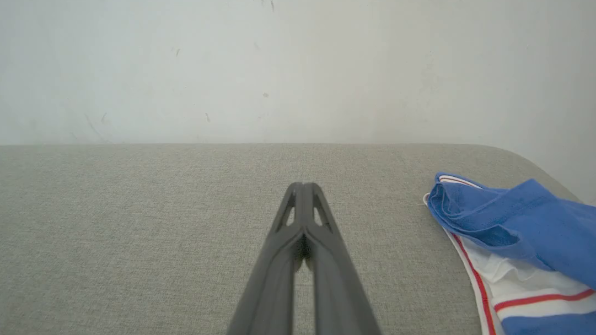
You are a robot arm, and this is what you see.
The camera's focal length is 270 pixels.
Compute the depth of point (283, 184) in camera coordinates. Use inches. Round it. 13 inches
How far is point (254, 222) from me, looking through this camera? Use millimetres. 268 millimetres
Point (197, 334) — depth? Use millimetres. 185 millimetres
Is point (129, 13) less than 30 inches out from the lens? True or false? true
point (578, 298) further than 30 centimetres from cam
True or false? false
